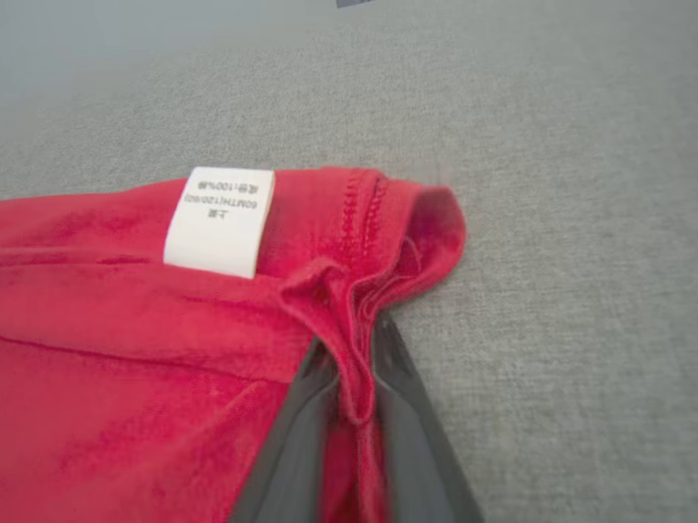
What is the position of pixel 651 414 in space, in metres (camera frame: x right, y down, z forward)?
(0.067, 0.034, 0.075)

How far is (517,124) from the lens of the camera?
0.135 metres

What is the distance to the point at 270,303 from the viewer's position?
0.325ft

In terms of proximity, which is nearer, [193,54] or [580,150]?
[580,150]

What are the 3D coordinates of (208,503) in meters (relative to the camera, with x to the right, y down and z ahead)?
(-0.032, 0.055, 0.078)

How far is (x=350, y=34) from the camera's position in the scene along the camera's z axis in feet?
0.706

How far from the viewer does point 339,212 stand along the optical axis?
100mm

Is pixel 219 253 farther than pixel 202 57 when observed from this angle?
No

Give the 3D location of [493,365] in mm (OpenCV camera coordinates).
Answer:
(36, 26, 88)

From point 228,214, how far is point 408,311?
0.059 metres

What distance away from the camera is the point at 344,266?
96mm

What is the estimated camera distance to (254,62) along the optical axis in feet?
0.730

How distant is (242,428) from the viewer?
0.086 meters

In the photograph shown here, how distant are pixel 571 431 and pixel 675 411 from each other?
0.023 meters

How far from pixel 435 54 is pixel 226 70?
4.91 inches

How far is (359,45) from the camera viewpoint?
0.669 ft

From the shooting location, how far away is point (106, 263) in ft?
0.387

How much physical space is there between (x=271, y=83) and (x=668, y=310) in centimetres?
19.5

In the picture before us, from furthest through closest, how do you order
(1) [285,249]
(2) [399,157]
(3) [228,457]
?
(2) [399,157]
(1) [285,249]
(3) [228,457]

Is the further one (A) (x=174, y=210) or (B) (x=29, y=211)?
(B) (x=29, y=211)

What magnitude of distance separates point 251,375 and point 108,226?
0.259ft

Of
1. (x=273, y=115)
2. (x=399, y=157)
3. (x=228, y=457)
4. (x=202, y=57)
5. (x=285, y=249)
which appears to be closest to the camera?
(x=228, y=457)

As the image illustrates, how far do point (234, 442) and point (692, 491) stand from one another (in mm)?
100
